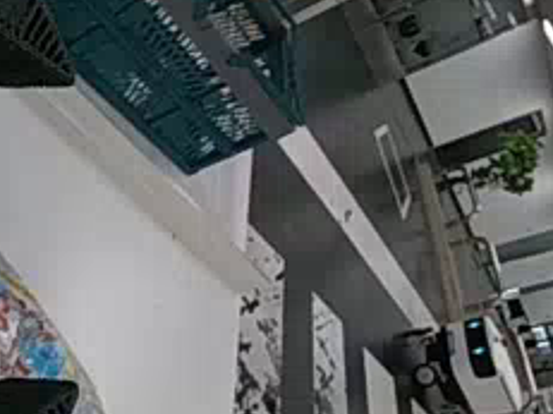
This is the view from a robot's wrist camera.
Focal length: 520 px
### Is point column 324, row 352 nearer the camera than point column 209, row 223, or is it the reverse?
Point column 209, row 223

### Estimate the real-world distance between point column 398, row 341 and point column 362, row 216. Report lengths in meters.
1.1 meters

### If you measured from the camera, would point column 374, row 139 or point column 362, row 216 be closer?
Point column 362, row 216

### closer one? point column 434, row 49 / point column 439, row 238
Point column 439, row 238

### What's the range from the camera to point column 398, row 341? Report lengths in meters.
4.2 meters

